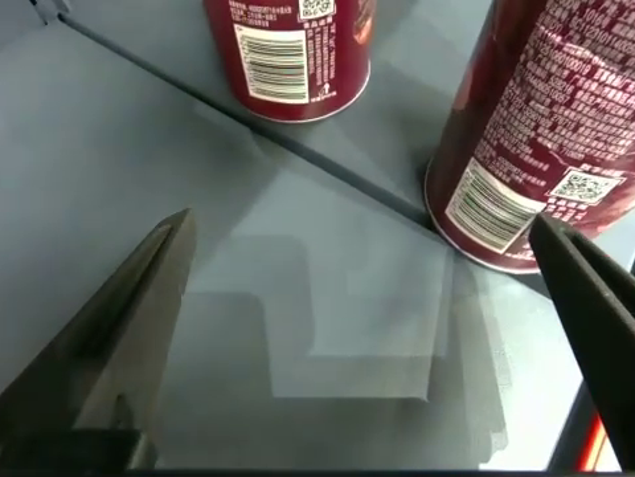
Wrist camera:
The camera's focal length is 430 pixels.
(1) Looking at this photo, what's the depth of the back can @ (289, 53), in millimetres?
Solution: Approximately 156 millimetres.
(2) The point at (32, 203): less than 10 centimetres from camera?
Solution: No.
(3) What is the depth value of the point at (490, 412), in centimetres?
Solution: Approximately 13.9 centimetres.
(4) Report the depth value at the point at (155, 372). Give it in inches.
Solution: Approximately 3.7 inches.
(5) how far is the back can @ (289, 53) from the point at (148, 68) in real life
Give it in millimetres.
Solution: Approximately 93 millimetres.
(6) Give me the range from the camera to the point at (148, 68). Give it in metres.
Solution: Approximately 0.214 metres.
